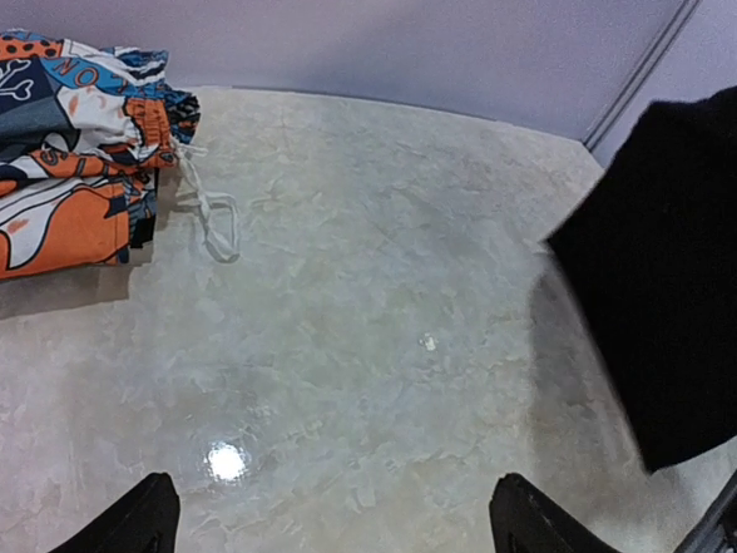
Q: If the photo were rotated a quarter turn counterclockwise, would the white drawstring end up nearer the bottom or top?
A: Bottom.
Q: Would a gripper nudging the white drawstring straight to the image's closest side edge push it right or left?
A: Left.
Q: Suppose someone pokes the cloth at (55, 131) so it slides left in the picture; does it go away from the centre or toward the centre of the frame?
A: Away from the centre.
Q: If you read the photo like a line of English text, does the cloth at (55, 131) come after or before the middle?
A: Before.
